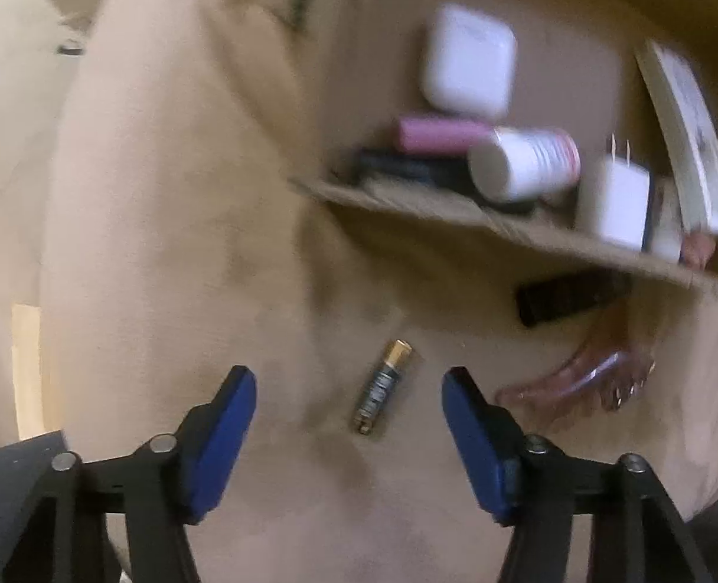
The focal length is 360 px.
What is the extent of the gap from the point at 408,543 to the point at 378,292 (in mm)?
125

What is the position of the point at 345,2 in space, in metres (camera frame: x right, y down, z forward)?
(-0.005, -0.141, 0.137)

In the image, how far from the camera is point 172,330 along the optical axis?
14.4 cm

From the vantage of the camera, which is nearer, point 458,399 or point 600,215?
point 458,399

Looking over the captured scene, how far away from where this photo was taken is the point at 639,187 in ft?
0.47

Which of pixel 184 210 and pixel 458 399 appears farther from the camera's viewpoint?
pixel 184 210

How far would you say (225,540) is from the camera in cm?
14.0

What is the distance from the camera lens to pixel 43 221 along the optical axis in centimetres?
14.6

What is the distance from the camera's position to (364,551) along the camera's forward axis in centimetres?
14.6

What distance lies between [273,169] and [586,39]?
195mm

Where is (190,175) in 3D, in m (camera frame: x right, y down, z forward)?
(-0.077, -0.053, 0.149)

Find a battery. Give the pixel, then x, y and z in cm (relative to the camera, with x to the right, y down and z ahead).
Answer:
(382, 386), at (1.0, 4.1, 15.1)

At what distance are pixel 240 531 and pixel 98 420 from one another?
0.09 meters

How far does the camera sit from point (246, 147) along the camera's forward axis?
0.495ft

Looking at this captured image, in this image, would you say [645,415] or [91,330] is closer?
[91,330]

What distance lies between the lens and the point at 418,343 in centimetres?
15.4

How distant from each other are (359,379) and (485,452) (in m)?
0.08

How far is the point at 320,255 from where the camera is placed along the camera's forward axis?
0.494 feet
